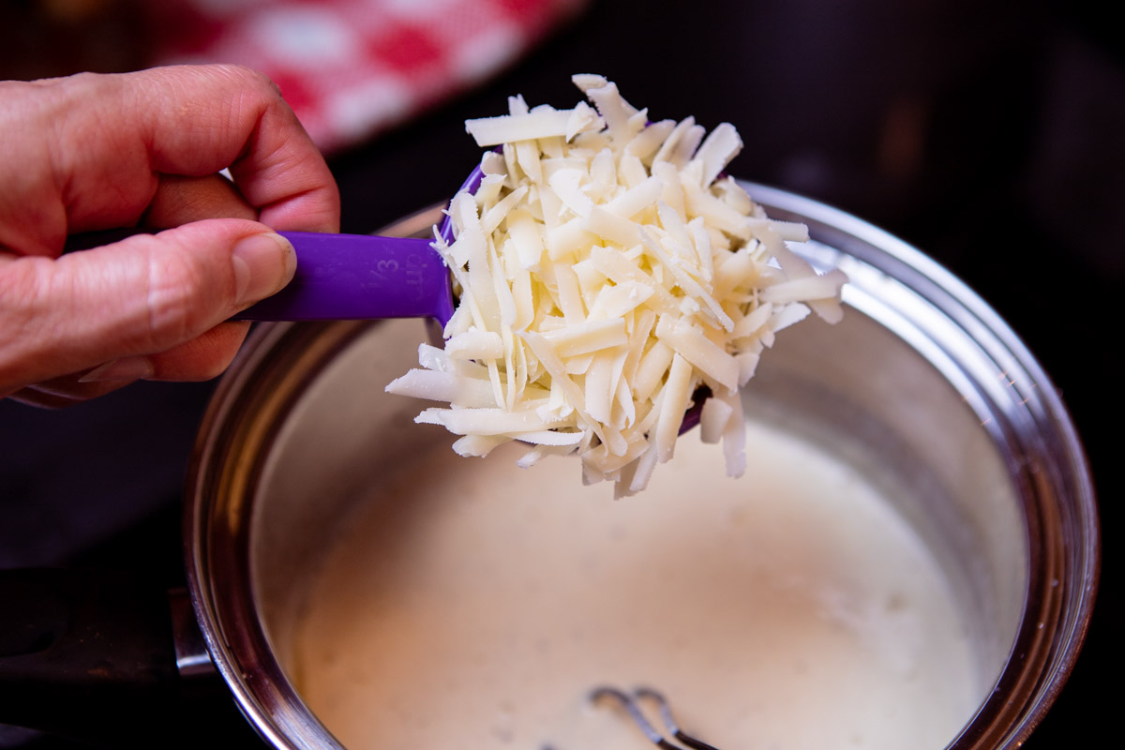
| true width of the shredded white cheese | 7.7 cm. |
| distance camera to the shredded white cheese | 25.6 cm. |
